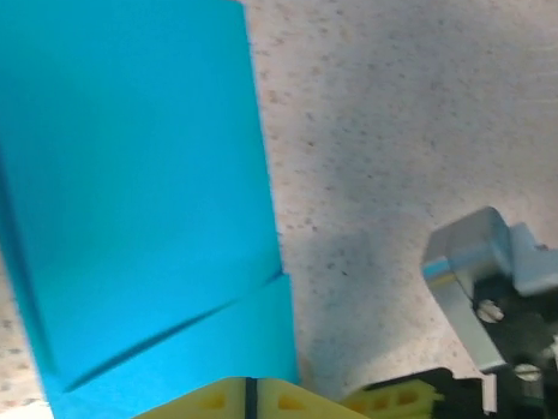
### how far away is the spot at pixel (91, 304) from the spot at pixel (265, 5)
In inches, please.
4.7

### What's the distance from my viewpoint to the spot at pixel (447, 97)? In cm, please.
28.4

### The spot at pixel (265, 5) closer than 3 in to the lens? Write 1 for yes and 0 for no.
0

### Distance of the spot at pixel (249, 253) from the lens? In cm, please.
17.1

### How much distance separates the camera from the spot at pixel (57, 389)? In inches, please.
4.7

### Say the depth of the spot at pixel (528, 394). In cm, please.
16.2

